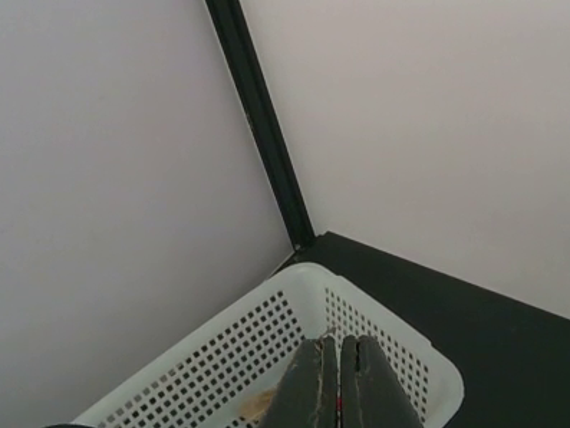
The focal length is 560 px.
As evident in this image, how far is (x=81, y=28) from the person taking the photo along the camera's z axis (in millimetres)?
586

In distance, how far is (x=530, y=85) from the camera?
481mm

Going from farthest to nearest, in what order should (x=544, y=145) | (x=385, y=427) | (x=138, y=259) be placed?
(x=138, y=259), (x=544, y=145), (x=385, y=427)

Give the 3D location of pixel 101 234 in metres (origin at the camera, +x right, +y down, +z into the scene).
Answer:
(-0.213, 0.023, 0.671)

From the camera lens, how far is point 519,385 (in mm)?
594

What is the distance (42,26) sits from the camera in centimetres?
55.9

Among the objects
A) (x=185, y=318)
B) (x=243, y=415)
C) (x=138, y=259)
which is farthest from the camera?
(x=185, y=318)

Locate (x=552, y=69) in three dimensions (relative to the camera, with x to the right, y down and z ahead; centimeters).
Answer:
(22.8, -12.3, 45.8)

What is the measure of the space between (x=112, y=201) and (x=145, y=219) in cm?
5.3

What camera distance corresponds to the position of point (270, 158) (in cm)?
81.5

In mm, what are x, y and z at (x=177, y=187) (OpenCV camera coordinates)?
(-137, -35, 730)

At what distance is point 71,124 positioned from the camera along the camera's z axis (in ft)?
1.996

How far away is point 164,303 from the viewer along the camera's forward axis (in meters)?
0.767

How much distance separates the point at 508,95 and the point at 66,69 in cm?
44.5

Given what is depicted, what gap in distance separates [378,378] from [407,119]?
1.855 ft

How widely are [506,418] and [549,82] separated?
33.8 cm

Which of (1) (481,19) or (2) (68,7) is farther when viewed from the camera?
(2) (68,7)

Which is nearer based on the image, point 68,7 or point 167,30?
point 68,7

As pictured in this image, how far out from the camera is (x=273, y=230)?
34.78 inches

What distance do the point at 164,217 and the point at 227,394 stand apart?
22.9 cm

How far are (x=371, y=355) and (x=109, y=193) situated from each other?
620 mm

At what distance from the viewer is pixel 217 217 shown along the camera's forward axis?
0.793 metres

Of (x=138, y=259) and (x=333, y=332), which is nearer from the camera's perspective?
(x=333, y=332)
